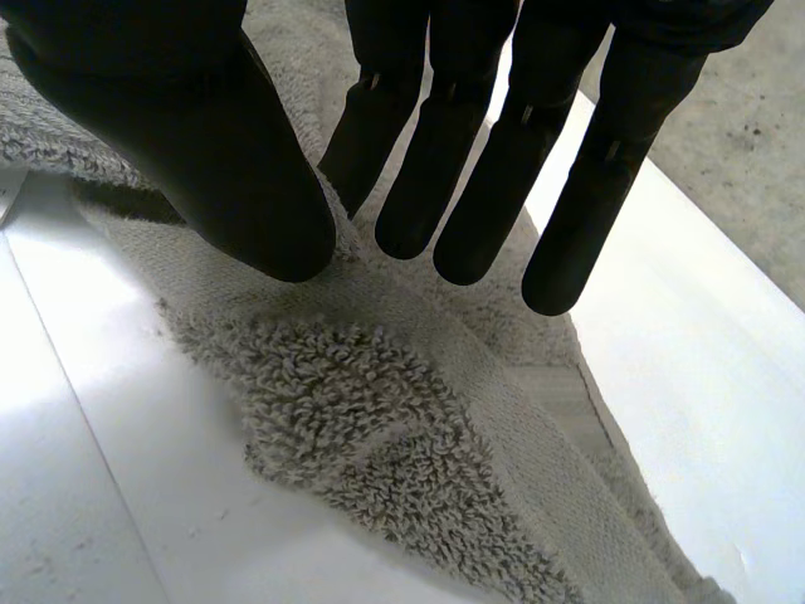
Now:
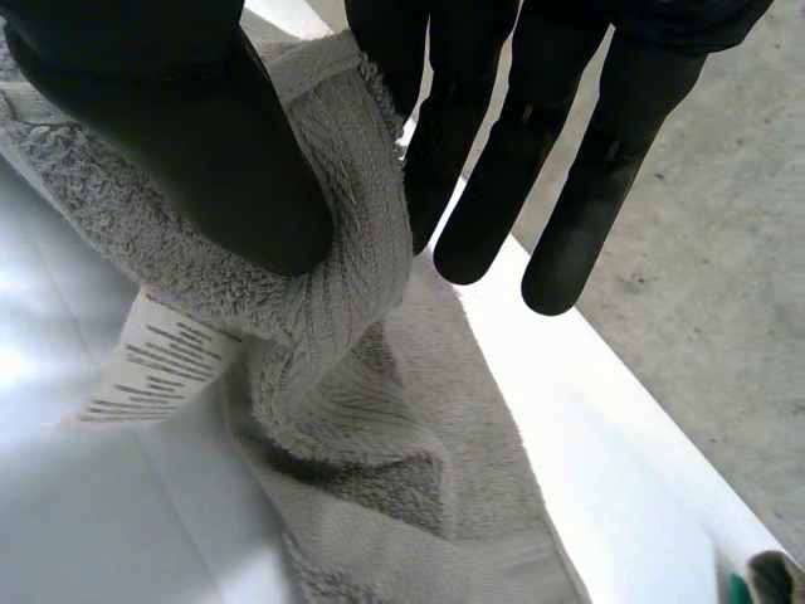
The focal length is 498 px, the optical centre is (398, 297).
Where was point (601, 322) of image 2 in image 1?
[702, 193]
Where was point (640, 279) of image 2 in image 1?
[756, 131]
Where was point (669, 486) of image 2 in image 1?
[782, 369]
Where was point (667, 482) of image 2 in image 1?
[779, 365]
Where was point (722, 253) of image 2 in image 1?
out of view
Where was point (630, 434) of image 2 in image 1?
[730, 309]
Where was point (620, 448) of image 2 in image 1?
[712, 319]
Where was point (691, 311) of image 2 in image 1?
out of view
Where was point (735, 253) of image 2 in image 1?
out of view
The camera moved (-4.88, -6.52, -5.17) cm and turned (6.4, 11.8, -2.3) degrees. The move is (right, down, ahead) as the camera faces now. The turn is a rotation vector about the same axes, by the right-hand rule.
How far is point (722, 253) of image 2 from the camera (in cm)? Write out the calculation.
In image 1: out of view, so can't triangulate
Depth ≈ 51.8 cm
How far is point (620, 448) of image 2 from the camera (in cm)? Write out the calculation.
In image 1: (712, 319)
Lens distortion: small
With the camera's turn undone = (712, 319) rotated by (-6.4, -11.8, 2.3) degrees = (584, 380)
Shift in y = 380 − 448 = -68 px
Pixels from centre = 380 − 297 = 83 px
Depth = (focal length × move down − pixels from centre × move ahead) ÷ shift = (498 × (-6.52) − 83 × (-5.17)) ÷ (-68) = (-3246.96 − (-429.11)) ÷ (-68) = -2817.85 ÷ (-68) = 41.4 cm
